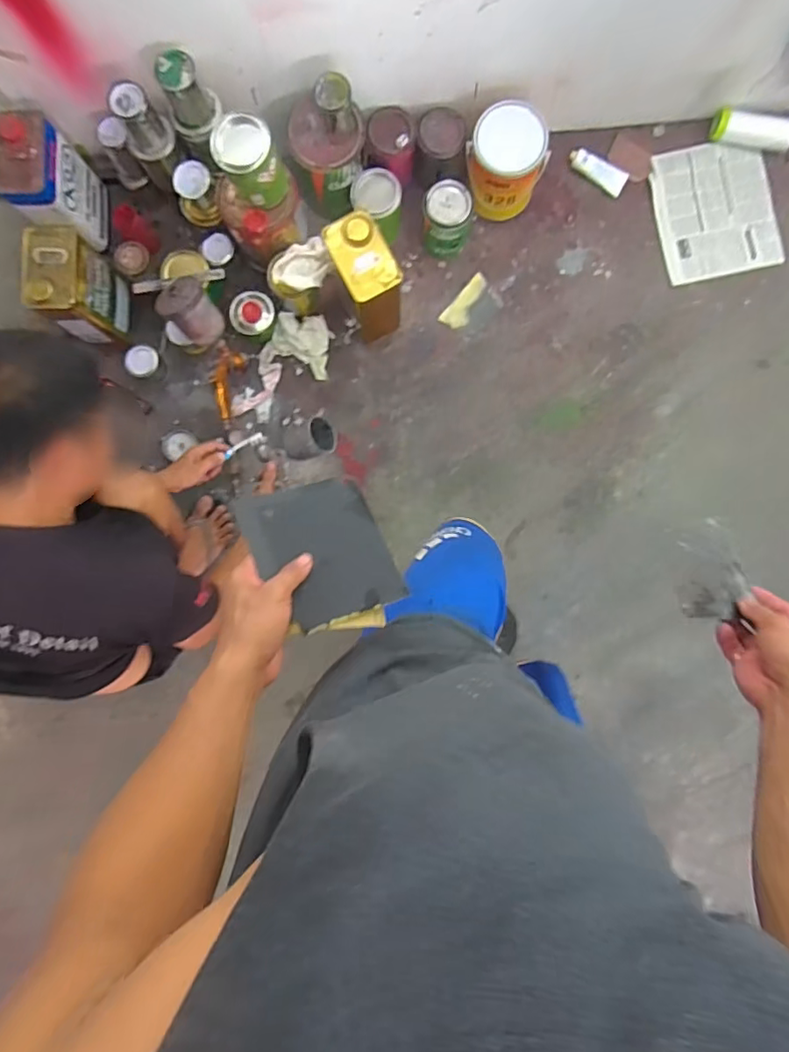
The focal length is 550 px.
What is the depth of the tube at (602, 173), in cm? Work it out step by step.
Edge pixels: (569, 155), (624, 188)
Physical span ~ 15.0 cm
Span in the image = sqrt((624 - 569)**2 + (188 - 155)**2) = 64 px
Distance from the camera = focal length * physical span / span in the image = 550 * 15.0 / 64 = 128.9 cm
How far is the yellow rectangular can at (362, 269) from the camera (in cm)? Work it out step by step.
Edge pixels: (345, 215), (393, 332)
Physical span ~ 27.5 cm
Span in the image = sqrt((393 - 345)**2 + (332 - 215)**2) = 126 px
Distance from the camera = focal length * physical span / span in the image = 550 * 27.5 / 126 = 120.0 cm
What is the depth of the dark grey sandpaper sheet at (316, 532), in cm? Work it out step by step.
Edge pixels: (294, 486), (359, 627)
Physical span ~ 15.5 cm
Span in the image = sqrt((359 - 294)**2 + (627 - 486)**2) = 155 px
Distance from the camera = focal length * physical span / span in the image = 550 * 15.5 / 155 = 55.0 cm
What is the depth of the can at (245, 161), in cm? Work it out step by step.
Edge pixels: (228, 114), (270, 209)
Physical span ~ 20.0 cm
Span in the image = sqrt((270 - 228)**2 + (209 - 114)**2) = 104 px
Distance from the camera = focal length * physical span / span in the image = 550 * 20.0 / 104 = 105.8 cm
